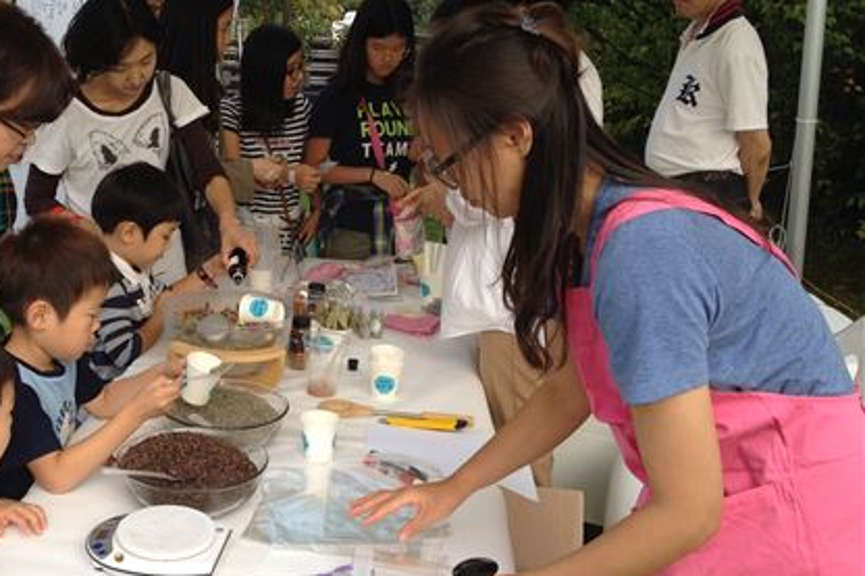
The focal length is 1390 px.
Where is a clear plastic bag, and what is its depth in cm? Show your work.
Location: (325, 508)
Edge pixels: (258, 506), (446, 525)
Size in pixels = sqrt((446 - 258)^2 + (525 - 506)^2) = 189 px
Physical size: about 29.6 cm
Depth = focal length * physical size / size in pixels = 1390 * 29.6 / 189 = 217.7 cm
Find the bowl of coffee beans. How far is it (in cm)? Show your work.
Location: (192, 468)
Edge pixels: (115, 460), (260, 477)
Size in pixels = sqrt((260 - 115)^2 + (477 - 460)^2) = 146 px
Physical size: about 23.3 cm
Depth = focal length * physical size / size in pixels = 1390 * 23.3 / 146 = 221.8 cm
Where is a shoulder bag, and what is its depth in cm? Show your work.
Location: (192, 194)
Edge pixels: (159, 71), (204, 260)
Size in pixels = sqrt((204 - 159)^2 + (260 - 71)^2) = 194 px
Physical size: about 51.5 cm
Depth = focal length * physical size / size in pixels = 1390 * 51.5 / 194 = 369.0 cm
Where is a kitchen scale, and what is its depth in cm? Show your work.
Location: (159, 545)
Edge pixels: (88, 545), (225, 545)
Size in pixels = 225 - 88 = 137 px
Physical size: about 20.2 cm
Depth = focal length * physical size / size in pixels = 1390 * 20.2 / 137 = 204.9 cm
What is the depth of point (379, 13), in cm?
383.4
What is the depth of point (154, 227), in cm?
288.5
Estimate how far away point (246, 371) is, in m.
2.66
